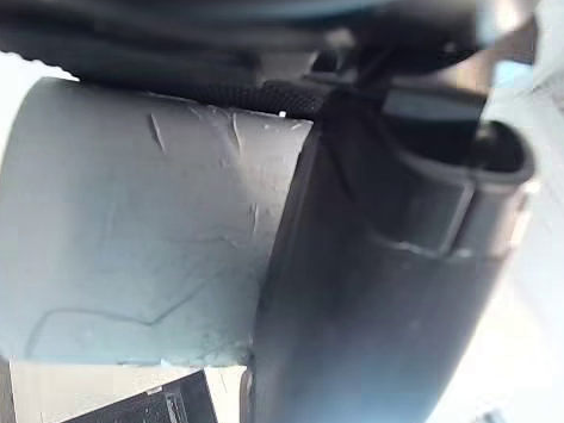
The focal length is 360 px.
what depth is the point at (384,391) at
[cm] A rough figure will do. 6
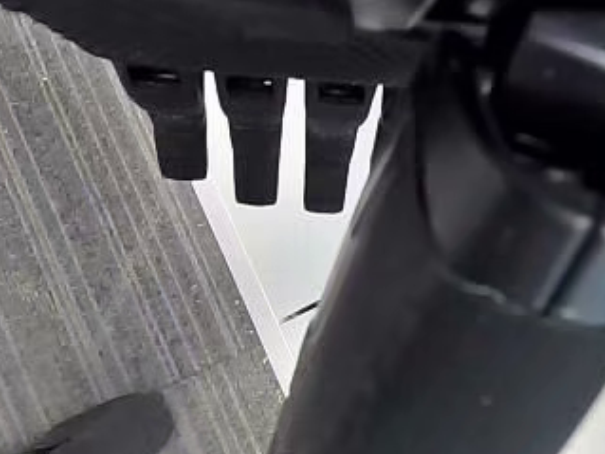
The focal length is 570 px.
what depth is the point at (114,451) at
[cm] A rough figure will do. 59
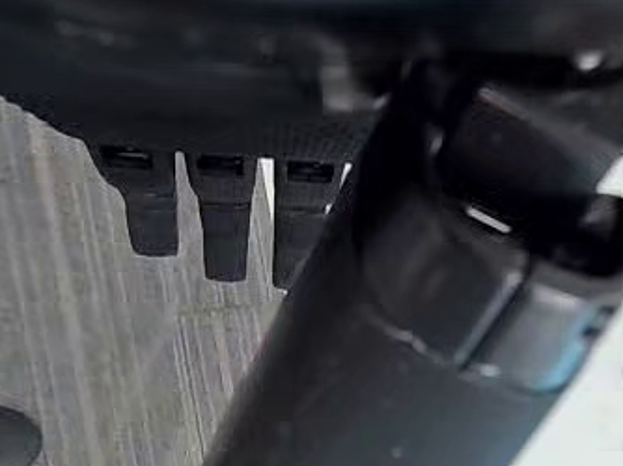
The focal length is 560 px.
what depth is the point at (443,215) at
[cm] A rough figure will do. 5
